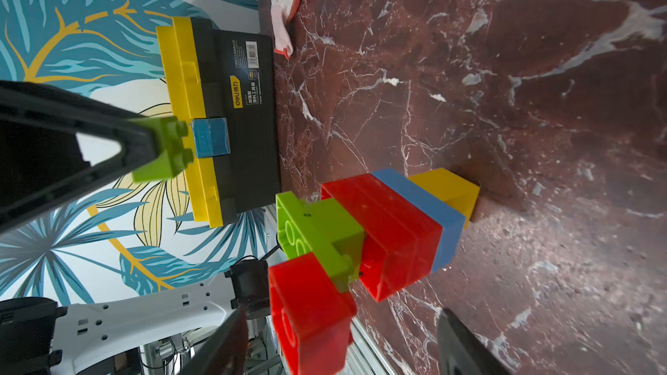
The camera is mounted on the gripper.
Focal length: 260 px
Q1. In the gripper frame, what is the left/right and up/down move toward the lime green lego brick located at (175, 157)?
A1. Left: 3.6 inches, up: 1.3 inches.

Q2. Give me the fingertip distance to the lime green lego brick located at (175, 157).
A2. 4.7 inches.

